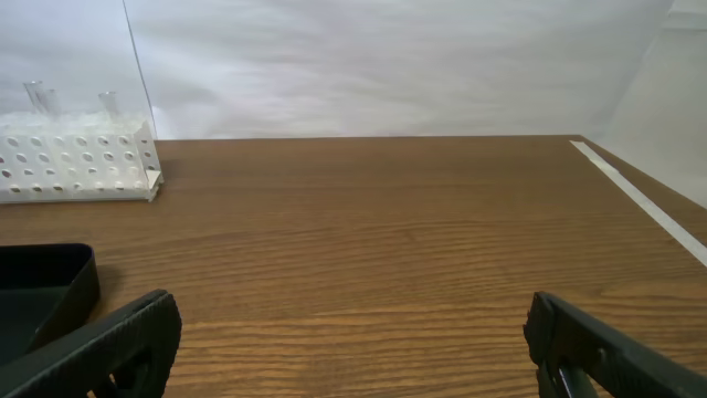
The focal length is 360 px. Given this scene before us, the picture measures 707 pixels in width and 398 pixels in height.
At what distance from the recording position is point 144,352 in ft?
0.275

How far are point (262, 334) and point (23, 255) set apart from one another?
211 mm

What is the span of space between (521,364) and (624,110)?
2.052 feet

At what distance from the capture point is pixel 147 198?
43.9 centimetres

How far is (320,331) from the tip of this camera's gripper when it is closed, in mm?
213

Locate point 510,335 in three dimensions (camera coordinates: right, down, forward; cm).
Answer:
(13.3, 11.2, 30.2)

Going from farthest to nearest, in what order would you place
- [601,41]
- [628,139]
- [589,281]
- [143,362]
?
[628,139]
[601,41]
[589,281]
[143,362]

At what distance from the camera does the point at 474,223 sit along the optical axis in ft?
1.432

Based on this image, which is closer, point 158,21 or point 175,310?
point 175,310

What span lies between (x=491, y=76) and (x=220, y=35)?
0.435 metres

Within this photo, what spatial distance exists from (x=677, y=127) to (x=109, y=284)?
831 millimetres

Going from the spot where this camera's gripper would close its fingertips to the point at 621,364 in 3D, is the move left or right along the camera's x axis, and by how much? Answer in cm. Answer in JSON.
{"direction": "right", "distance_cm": 4.9}

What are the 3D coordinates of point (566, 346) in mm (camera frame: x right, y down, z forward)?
(48, 32, 80)

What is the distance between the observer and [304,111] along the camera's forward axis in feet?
1.966

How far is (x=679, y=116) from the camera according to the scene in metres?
0.591

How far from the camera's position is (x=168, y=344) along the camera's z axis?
95mm

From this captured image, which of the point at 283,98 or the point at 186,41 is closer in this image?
the point at 186,41

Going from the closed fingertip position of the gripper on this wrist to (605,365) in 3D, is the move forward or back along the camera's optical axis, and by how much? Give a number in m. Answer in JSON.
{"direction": "back", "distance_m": 0.031}

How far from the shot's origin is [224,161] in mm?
537

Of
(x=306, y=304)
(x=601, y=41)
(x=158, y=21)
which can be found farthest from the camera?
(x=601, y=41)

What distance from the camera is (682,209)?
0.487 m

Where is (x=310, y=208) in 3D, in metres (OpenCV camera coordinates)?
(-0.050, 0.008, 0.448)

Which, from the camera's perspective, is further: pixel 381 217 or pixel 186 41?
pixel 186 41

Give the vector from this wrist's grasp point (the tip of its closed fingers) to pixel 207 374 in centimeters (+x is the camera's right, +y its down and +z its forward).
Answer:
(-10.5, 9.4, 16.2)

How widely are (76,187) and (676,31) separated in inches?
35.55

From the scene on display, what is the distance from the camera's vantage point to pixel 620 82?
2.125 feet

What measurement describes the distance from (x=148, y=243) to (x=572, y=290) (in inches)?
16.98
